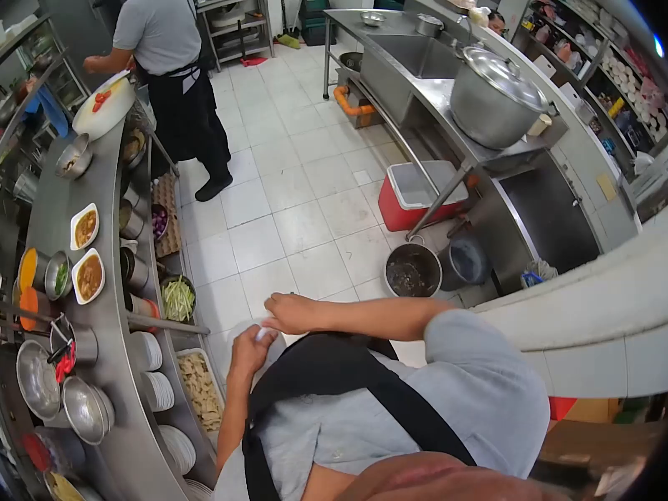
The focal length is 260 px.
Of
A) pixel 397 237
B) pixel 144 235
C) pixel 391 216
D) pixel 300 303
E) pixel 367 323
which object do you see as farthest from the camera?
pixel 397 237

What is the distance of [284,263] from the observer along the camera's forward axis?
1.47 meters

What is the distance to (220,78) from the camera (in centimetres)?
197.7

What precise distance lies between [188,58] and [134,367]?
44.40 inches

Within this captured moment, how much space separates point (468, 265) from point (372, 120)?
125.5 cm

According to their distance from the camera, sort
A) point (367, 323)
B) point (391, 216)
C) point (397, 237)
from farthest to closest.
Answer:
1. point (397, 237)
2. point (391, 216)
3. point (367, 323)

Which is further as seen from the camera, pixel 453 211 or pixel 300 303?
pixel 453 211

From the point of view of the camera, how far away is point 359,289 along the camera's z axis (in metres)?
1.45

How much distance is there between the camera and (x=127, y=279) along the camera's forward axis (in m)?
0.74

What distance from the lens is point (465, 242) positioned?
4.493 ft

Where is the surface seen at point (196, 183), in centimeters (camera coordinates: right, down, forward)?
(-96.2, -46.7, 159.2)

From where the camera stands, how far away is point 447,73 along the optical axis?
41.90 inches

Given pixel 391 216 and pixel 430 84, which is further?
pixel 391 216

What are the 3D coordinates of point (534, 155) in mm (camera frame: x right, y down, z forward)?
(1072, -484, 994)

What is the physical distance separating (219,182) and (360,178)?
0.93 m

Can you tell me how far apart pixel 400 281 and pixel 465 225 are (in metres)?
0.51

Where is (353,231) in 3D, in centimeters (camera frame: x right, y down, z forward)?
(11.9, -11.5, 153.8)

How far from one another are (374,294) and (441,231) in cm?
60.4

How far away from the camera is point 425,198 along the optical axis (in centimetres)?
157.4

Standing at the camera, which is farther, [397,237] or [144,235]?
[397,237]

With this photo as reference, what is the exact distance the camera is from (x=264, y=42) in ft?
6.38

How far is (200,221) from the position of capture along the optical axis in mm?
1518

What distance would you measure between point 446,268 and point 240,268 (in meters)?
1.17
